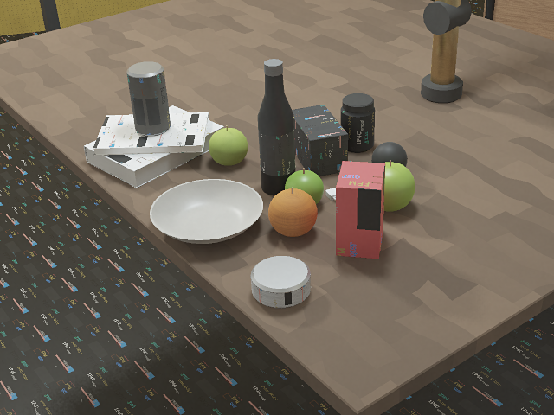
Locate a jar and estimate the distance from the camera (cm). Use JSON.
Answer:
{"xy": [358, 121], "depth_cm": 146.2}

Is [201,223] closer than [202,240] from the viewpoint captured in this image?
No

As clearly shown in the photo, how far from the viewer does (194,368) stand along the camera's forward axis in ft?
7.549

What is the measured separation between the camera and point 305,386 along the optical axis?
2.224 metres

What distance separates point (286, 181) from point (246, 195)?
0.070 metres

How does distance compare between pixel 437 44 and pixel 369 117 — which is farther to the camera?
pixel 437 44

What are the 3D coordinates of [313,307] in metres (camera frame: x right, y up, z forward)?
(0.051, -0.140, 1.135)

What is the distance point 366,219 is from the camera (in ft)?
3.901

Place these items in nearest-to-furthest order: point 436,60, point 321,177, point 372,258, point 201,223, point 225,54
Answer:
point 372,258 → point 201,223 → point 321,177 → point 436,60 → point 225,54

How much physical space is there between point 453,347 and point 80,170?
2.579 feet

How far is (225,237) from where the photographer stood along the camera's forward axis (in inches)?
48.50

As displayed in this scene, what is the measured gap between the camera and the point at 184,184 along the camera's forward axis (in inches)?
53.79

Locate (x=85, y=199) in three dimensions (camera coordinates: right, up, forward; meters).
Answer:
(-0.733, 0.031, 3.102)

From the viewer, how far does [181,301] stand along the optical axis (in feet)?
8.394

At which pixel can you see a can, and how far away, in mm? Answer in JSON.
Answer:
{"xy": [149, 98], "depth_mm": 1443}

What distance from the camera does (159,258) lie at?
275.5 centimetres

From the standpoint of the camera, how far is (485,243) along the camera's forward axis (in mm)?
1247

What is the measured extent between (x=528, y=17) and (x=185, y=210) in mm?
1658

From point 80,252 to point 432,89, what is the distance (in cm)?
157.4
